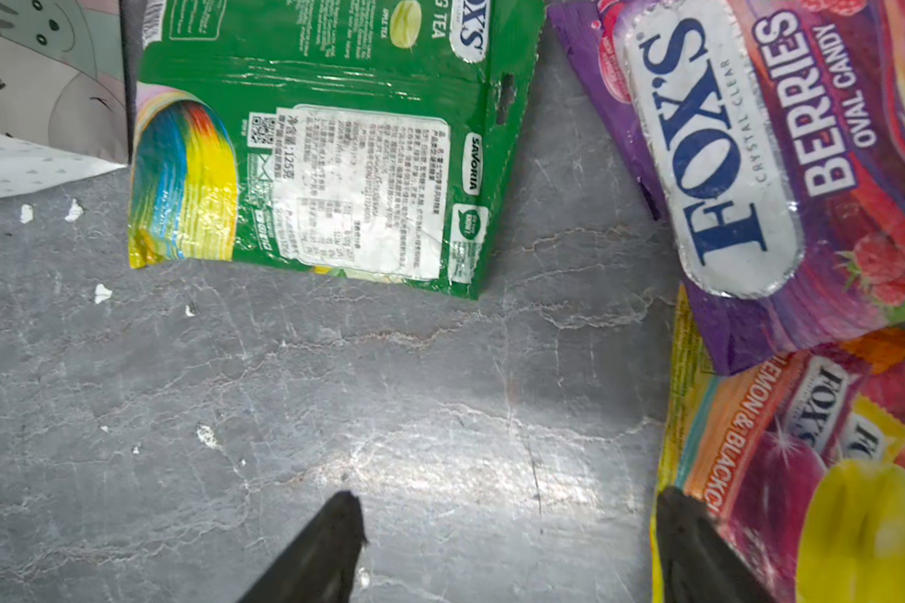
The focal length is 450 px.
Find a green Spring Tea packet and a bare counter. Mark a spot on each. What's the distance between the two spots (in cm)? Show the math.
Green Spring Tea packet: at (332, 104), depth ≈ 16.6 cm
Bare counter: at (126, 500), depth ≈ 20.9 cm
Gap in the image plane ≈ 19.4 cm
Depth gap = 20.9 − 16.6 = 4.3 cm
Distance = √(gap in the image plane² + depth gap²) = √(19.4² + 4.3²) = 19.9 cm
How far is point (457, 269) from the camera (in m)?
0.175
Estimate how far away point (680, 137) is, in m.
0.144
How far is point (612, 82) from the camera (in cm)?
16.2
